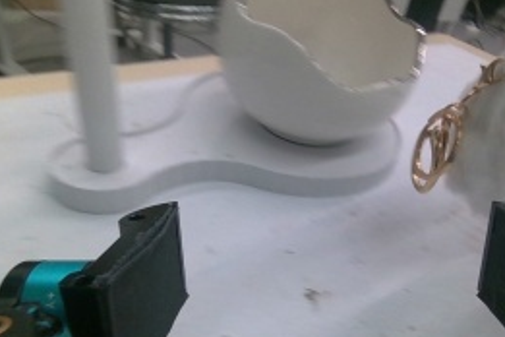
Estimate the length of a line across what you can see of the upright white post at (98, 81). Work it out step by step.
True size ≈ 1.7 cm
Edges: (75, 83), (114, 80)
Size in the image = √((114 − 75)² + (83 − 80)²) = 39 px
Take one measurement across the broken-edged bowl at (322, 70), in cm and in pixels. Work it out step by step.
True size ≈ 12.6 cm
Edges: (223, 67), (420, 67)
Size in the image = 420 − 223 = 197 px
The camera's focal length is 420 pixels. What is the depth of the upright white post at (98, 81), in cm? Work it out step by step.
Distance from the camera = focal length × true size ÷ size in the image = 420 × 1.7 ÷ 39 = 18.3 cm
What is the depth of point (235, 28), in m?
0.236
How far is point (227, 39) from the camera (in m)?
0.245
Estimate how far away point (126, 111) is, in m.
0.282
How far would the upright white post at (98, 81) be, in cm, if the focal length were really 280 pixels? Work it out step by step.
Distance from the camera = focal length × true size ÷ size in the image = 280 × 1.7 ÷ 39 = 12.2 cm
